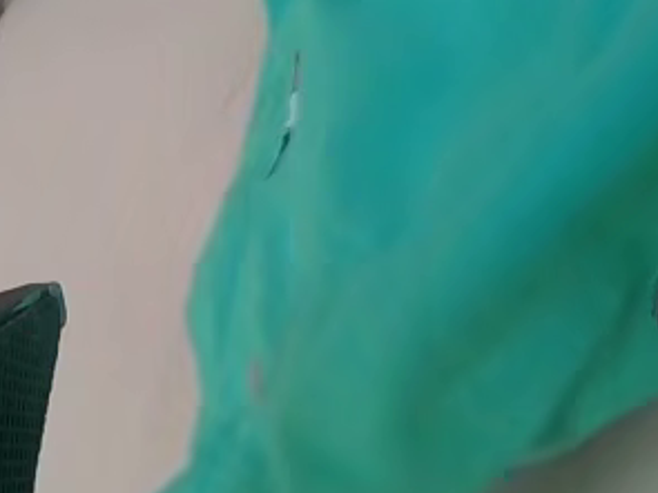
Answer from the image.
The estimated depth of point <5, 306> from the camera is 8.7 centimetres.
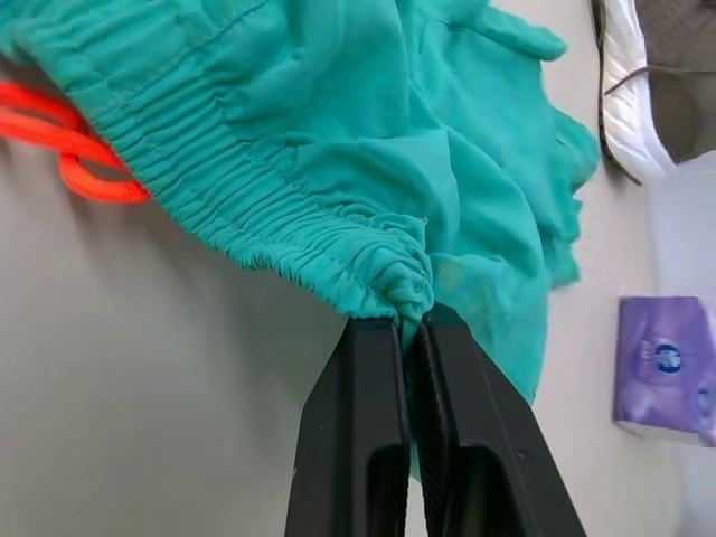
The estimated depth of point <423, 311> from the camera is 8.2 centimetres.
